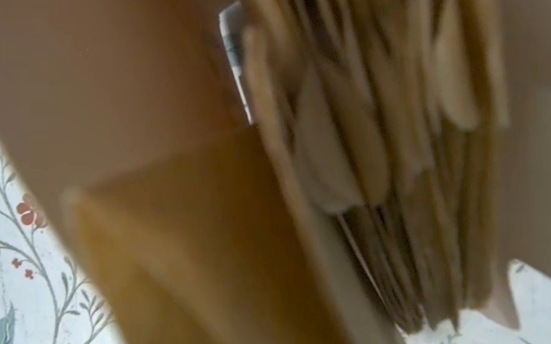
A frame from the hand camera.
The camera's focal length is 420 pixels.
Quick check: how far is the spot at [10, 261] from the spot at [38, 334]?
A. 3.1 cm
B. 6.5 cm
A. 3.1 cm
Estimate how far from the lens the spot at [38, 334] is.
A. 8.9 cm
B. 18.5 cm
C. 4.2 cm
B. 18.5 cm
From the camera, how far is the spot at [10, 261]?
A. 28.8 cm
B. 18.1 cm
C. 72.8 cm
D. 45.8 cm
B. 18.1 cm
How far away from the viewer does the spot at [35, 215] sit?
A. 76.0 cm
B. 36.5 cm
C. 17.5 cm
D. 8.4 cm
C. 17.5 cm
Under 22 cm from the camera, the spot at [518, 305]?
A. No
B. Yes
B. Yes
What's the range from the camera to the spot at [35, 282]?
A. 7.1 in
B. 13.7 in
A. 7.1 in
